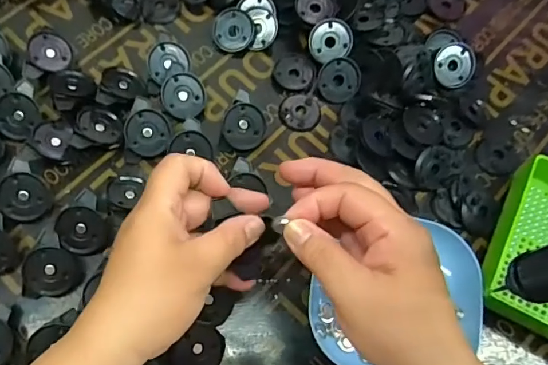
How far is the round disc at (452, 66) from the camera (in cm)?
45.5
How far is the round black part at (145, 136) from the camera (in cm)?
41.9
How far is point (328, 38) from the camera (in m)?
0.449
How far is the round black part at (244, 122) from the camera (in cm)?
42.5
